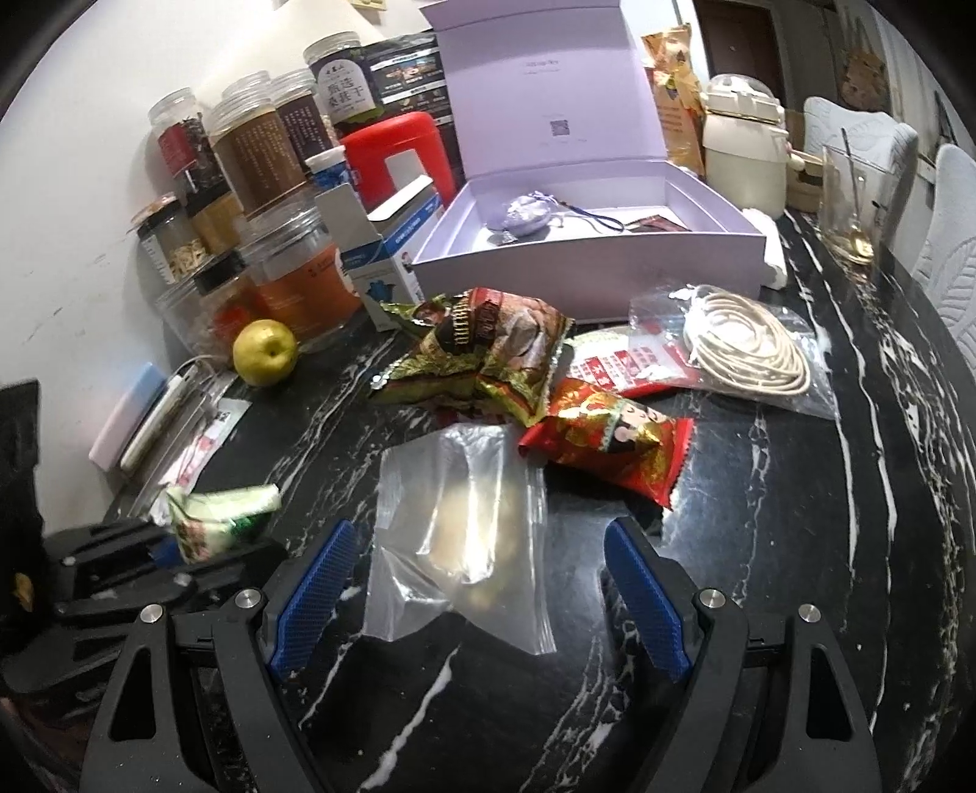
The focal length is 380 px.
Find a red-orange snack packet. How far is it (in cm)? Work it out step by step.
Location: (595, 430)
Edges: (594, 474), (621, 397)
Apparent size = sqrt((621 - 594)^2 + (474 - 397)^2) = 82 px
True size: about 3.1 cm
Depth = focal length * true size / apparent size = 380 * 3.1 / 82 = 14.4 cm
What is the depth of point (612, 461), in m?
0.134
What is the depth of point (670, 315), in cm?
18.2
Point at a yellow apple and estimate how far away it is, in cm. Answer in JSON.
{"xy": [266, 348], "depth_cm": 24.3}
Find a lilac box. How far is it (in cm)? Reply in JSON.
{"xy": [520, 119], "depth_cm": 30.6}
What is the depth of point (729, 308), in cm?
17.3
